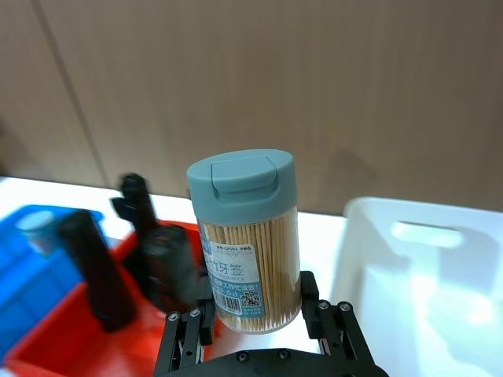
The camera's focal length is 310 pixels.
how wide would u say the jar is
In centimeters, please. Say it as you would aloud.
Four centimetres.
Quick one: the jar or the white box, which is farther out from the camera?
The white box.
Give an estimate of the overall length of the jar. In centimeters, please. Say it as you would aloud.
Eight centimetres.
